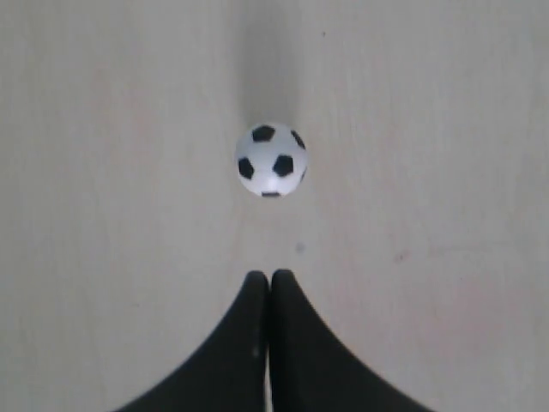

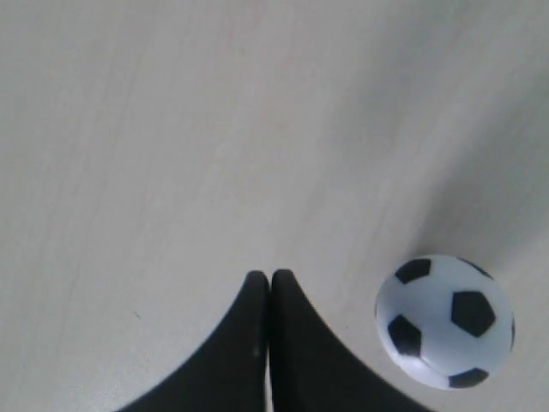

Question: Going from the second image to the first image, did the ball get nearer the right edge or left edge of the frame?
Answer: left edge

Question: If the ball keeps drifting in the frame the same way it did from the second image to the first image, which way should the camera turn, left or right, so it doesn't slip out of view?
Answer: left

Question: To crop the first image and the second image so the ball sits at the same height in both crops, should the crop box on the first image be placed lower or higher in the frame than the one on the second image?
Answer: higher

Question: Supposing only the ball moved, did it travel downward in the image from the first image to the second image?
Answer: yes

